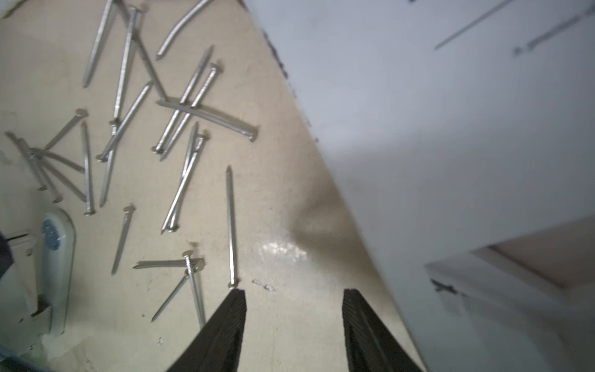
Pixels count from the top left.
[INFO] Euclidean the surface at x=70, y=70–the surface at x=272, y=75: 18.2 cm
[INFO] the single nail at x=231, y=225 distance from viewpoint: 13.6 cm
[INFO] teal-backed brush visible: no
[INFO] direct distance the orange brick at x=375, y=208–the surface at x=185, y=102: no orange brick in this image
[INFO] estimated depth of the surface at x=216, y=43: 12.2 cm
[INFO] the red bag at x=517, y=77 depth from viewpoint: can't see any red bag
